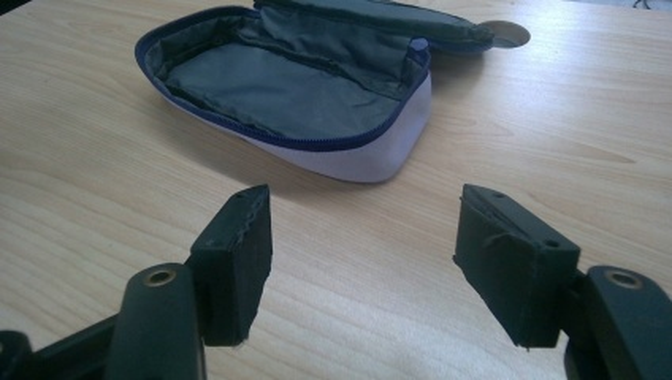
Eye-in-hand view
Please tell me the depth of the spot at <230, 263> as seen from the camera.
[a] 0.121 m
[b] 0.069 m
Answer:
b
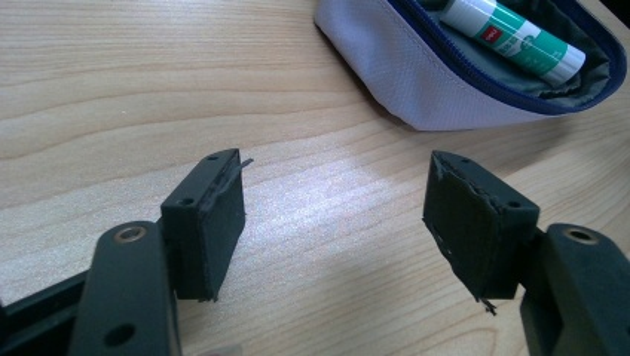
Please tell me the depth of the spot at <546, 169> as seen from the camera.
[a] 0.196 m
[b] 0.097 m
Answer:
a
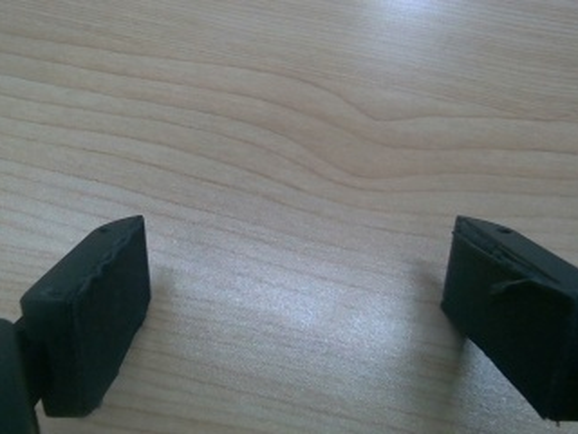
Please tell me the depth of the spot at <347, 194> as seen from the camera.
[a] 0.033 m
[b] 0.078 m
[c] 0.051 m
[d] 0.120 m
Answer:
d
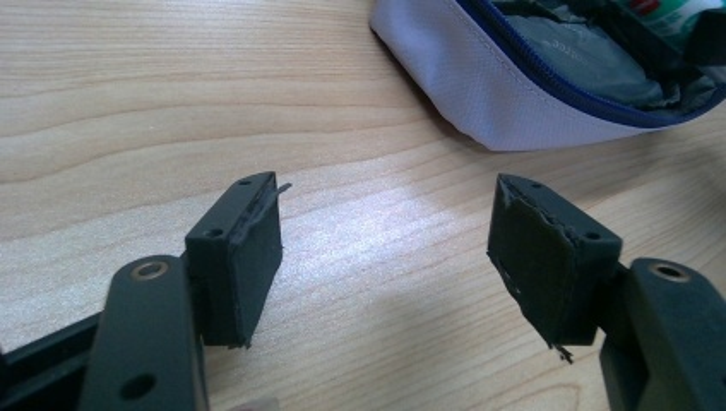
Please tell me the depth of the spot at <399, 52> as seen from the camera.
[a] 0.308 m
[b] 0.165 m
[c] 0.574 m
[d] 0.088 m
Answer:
b
